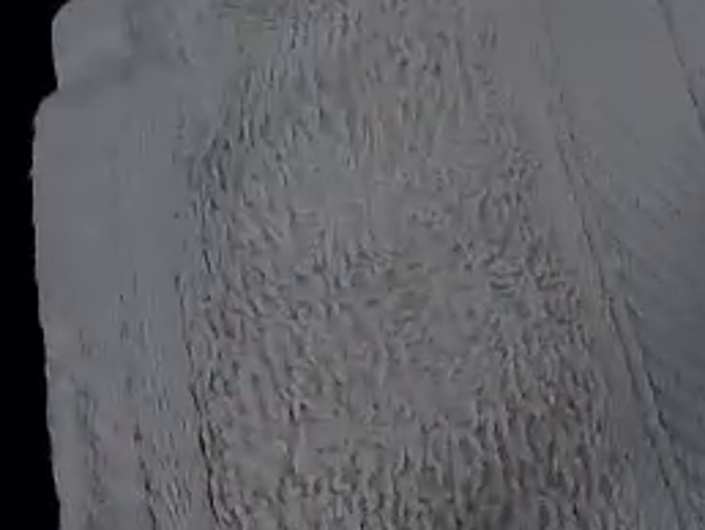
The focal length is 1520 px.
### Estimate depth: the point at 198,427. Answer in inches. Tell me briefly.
About 6.4 inches from the camera.

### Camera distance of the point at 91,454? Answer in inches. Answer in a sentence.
That's 6.4 inches.

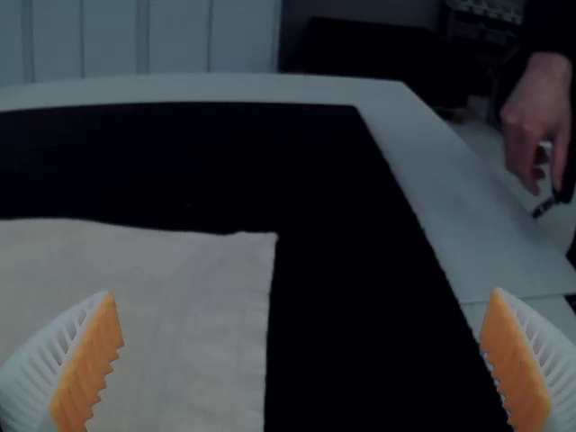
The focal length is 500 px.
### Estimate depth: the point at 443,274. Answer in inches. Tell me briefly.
About 17.8 inches from the camera.

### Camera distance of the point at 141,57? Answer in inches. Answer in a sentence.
That's 123.5 inches.

